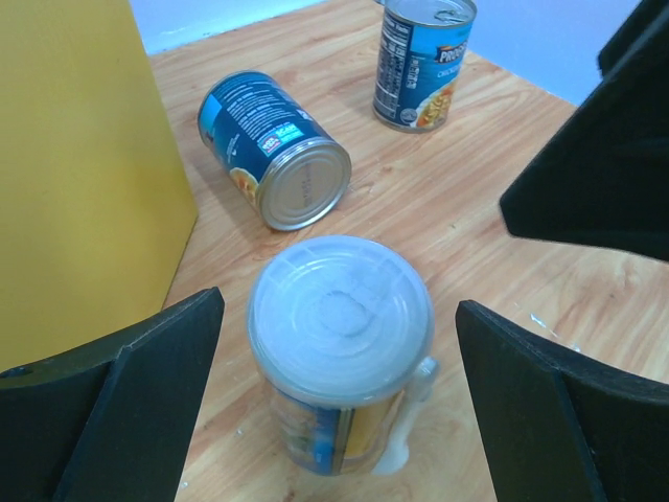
(1) Which wording, closer to or farther from, turns 'the white-lidded can seen at (340, 319) is ___ the lens than the tall can seen at (423, 31)' into an incorrect statement?
Solution: Farther from
(2) For an observer way out past the white-lidded can seen at (340, 319) and the tall can seen at (423, 31), facing the camera, which would be the foreground object, the white-lidded can seen at (340, 319) or the tall can seen at (423, 31)?
Solution: The tall can
